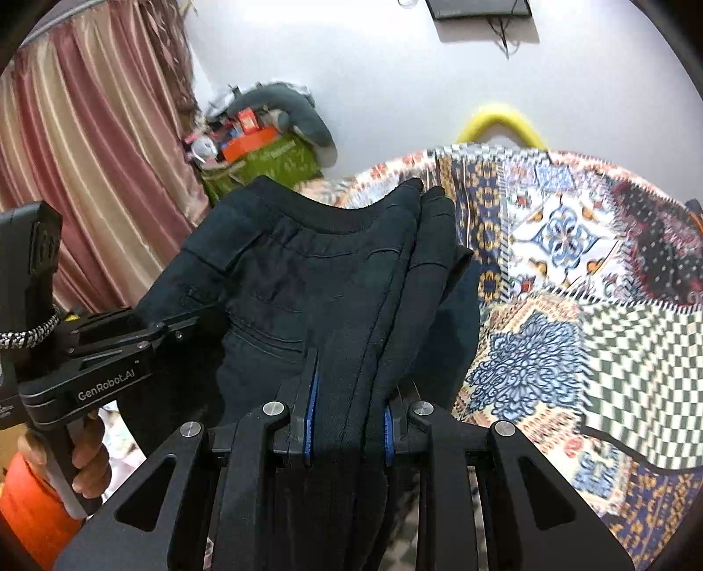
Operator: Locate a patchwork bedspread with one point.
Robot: [571, 272]
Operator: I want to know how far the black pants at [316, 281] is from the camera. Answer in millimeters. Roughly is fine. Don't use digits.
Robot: One hundred ninety-two millimetres
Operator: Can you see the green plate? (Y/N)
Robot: N
